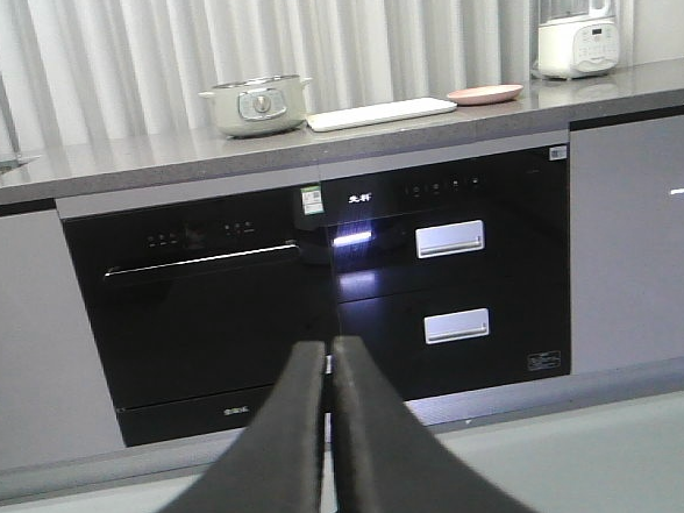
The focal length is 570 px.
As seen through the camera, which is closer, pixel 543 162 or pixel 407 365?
pixel 543 162

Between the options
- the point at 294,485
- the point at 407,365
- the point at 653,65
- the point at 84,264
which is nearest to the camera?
the point at 294,485

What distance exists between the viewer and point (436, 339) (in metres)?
1.513

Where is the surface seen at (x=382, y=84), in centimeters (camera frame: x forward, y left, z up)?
(185.8, -12.9, 55.7)

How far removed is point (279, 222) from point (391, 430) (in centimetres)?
127.2

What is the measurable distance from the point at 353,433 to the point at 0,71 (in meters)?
2.020

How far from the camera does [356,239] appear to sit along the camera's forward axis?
1392 millimetres

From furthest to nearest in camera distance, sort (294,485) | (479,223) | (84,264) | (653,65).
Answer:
(653,65)
(479,223)
(84,264)
(294,485)

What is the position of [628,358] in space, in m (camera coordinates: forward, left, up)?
(1.575, -0.753, -0.268)

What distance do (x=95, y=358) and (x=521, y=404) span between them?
43.32 inches

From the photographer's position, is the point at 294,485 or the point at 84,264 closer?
the point at 294,485

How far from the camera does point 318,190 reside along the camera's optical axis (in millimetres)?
1329

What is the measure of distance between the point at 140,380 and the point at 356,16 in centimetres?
125.1

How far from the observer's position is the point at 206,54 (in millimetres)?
1798

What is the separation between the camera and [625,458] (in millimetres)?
1411

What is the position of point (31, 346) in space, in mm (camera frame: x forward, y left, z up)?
(1340, 719, -207)

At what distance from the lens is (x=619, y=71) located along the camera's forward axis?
5.853 feet

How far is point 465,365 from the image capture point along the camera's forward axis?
155.5 centimetres

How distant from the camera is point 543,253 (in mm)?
1435

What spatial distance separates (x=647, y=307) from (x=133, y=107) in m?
1.610

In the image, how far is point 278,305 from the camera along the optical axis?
1420 millimetres

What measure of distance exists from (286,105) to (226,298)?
1.786 ft

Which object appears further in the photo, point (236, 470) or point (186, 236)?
point (186, 236)
